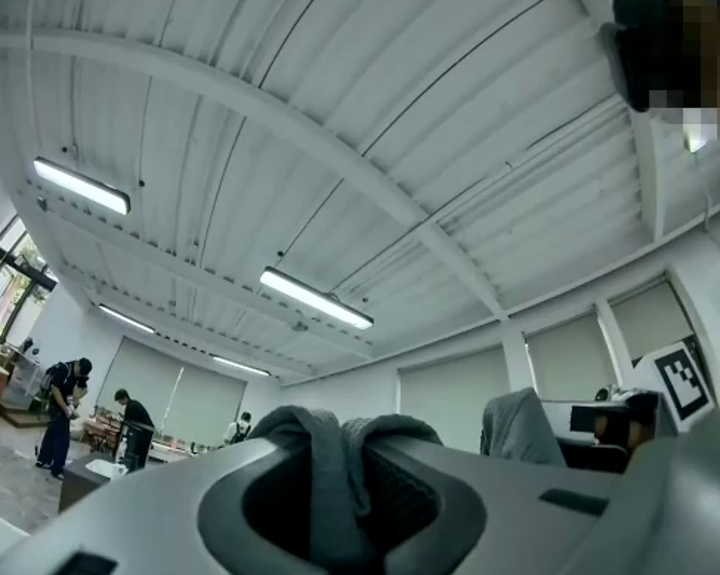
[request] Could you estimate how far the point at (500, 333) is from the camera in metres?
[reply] 2.35
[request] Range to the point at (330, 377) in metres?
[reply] 4.23
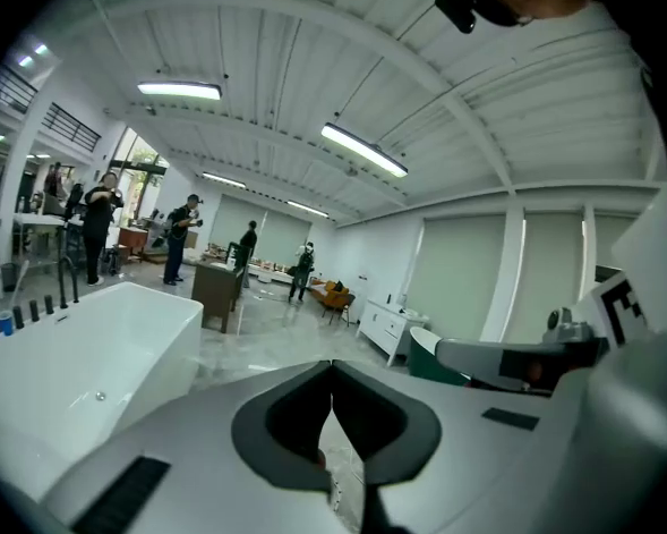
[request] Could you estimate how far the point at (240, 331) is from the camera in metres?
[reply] 1.95
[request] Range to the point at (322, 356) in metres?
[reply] 2.03
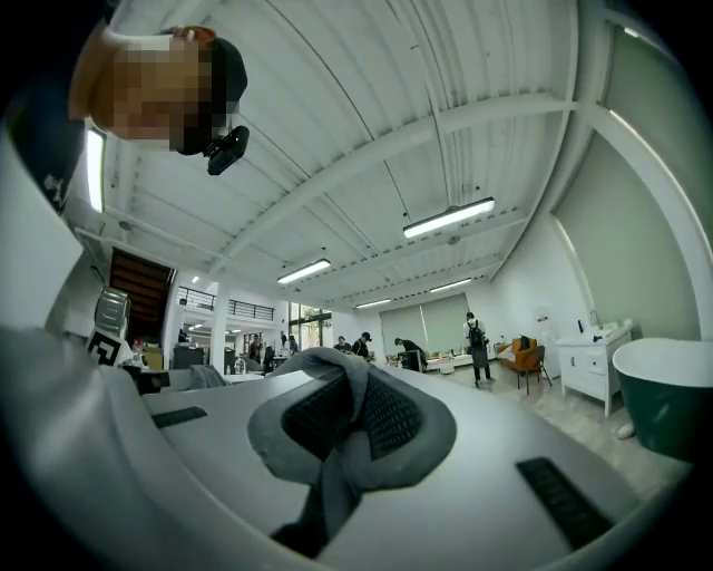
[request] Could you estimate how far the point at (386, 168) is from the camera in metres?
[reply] 1.56
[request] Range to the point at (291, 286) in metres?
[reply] 4.24
